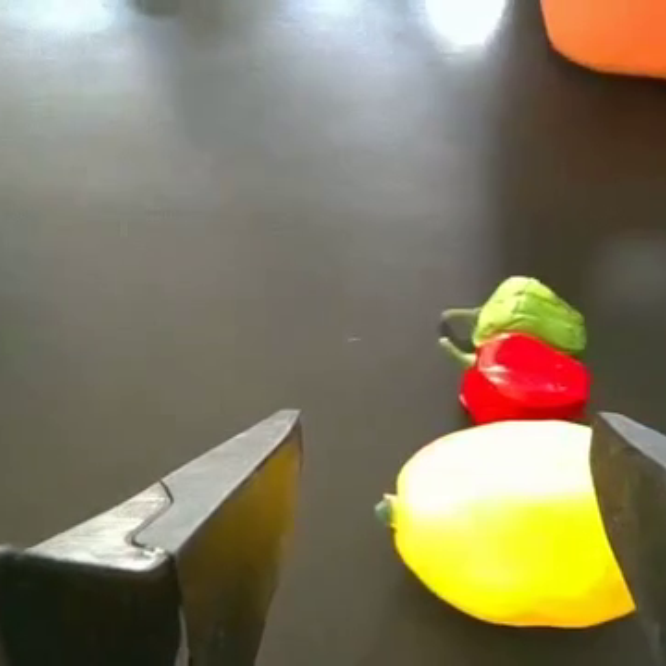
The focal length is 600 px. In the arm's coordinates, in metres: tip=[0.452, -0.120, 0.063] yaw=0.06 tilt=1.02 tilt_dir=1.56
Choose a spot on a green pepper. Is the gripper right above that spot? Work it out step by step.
Green pepper: at (524, 308)
Going straight down, the gripper lands at: (414, 524)
Gap right in the image ≈ 0.040 m
Gap up in the image ≈ 0.078 m
Image right, in the arm's axes = (cos(yaw), sin(yaw)) = (cos(0.06), sin(0.06)) = (0.998, 0.060)
Image up, in the arm's axes = (-sin(yaw), cos(yaw)) = (-0.060, 0.998)
Move = gap right × image right + gap up × image up = 0.040 × (0.998, 0.060) + 0.078 × (-0.060, 0.998) = (0.035, 0.080) m
Target = tip + move = (0.452, -0.120) + (0.035, 0.080) = (0.487, -0.040) m
Distance to move = √(0.035² + 0.080²) = 0.087 m
Lined up (within 0.02 m)? 0.087 ≥ 0.02, so no
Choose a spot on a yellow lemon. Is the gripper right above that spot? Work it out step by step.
Yellow lemon: at (491, 511)
Going straight down, the gripper lands at: (414, 524)
Gap right in the image ≈ 0.016 m
Gap up in the image ≈ 0.001 m
Image right, in the arm's axes = (cos(yaw), sin(yaw)) = (cos(0.06), sin(0.06)) = (0.998, 0.060)
Image up, in the arm's axes = (-sin(yaw), cos(yaw)) = (-0.060, 0.998)
Move = gap right × image right + gap up × image up = 0.016 × (0.998, 0.060) + 0.001 × (-0.060, 0.998) = (0.016, 0.002) m
Target = tip + move = (0.452, -0.120) + (0.016, 0.002) = (0.468, -0.118) m
Distance to move = √(0.016² + 0.002²) = 0.016 m
Lined up (within 0.02 m)? 0.016 < 0.02, so yes
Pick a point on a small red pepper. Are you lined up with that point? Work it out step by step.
Small red pepper: at (524, 382)
Going straight down, the gripper lands at: (414, 524)
Gap right in the image ≈ 0.036 m
Gap up in the image ≈ 0.048 m
Image right, in the arm's axes = (cos(yaw), sin(yaw)) = (cos(0.06), sin(0.06)) = (0.998, 0.060)
Image up, in the arm's axes = (-sin(yaw), cos(yaw)) = (-0.060, 0.998)
Move = gap right × image right + gap up × image up = 0.036 × (0.998, 0.060) + 0.048 × (-0.060, 0.998) = (0.033, 0.050) m
Target = tip + move = (0.452, -0.120) + (0.033, 0.050) = (0.485, -0.070) m
Distance to move = √(0.033² + 0.050²) = 0.060 m
Lined up (within 0.02 m)? 0.060 ≥ 0.02, so no
